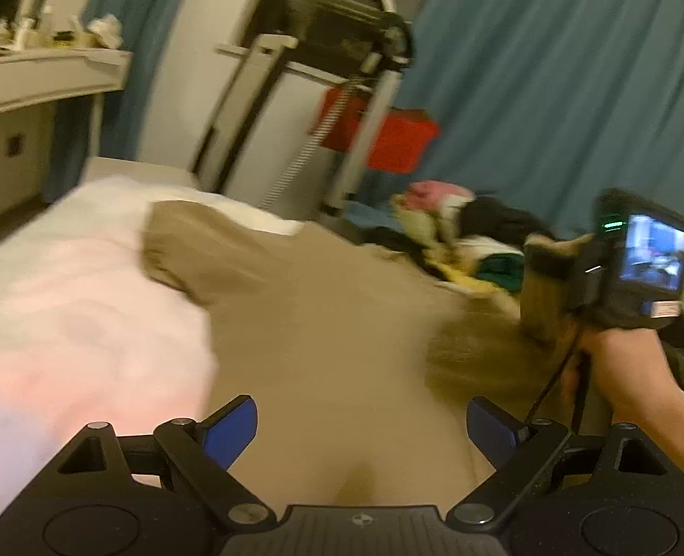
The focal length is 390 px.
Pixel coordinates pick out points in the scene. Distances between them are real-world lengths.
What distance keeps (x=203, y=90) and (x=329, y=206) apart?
34.83 inches

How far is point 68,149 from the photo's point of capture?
4.257 ft

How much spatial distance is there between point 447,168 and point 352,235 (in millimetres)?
495

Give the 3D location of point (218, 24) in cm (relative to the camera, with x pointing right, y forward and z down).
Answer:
(-50.3, 125.0, -102.6)

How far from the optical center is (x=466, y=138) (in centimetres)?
134.9

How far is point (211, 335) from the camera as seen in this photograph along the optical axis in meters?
0.278

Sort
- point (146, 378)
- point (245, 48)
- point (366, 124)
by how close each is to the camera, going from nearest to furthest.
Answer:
point (146, 378) < point (366, 124) < point (245, 48)

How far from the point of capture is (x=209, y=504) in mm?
60

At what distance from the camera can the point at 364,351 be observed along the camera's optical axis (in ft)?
1.046

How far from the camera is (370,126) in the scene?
2.897 feet

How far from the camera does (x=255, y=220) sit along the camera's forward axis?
457 mm

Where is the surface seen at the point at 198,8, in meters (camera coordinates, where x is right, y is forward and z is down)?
(-0.592, 1.206, -1.109)

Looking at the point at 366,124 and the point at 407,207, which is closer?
the point at 366,124

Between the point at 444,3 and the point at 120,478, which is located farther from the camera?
the point at 444,3

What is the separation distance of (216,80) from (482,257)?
1218mm

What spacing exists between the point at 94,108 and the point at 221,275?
1.376 m

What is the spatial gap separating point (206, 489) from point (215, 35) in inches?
65.24

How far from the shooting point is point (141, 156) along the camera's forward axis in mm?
1486

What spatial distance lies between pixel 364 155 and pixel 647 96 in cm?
134.3

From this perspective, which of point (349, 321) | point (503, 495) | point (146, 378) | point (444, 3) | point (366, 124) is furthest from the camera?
point (444, 3)

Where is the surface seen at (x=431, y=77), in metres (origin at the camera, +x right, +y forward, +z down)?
(0.314, 1.243, -0.737)

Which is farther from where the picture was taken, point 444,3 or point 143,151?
point 143,151

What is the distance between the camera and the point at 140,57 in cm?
120.7
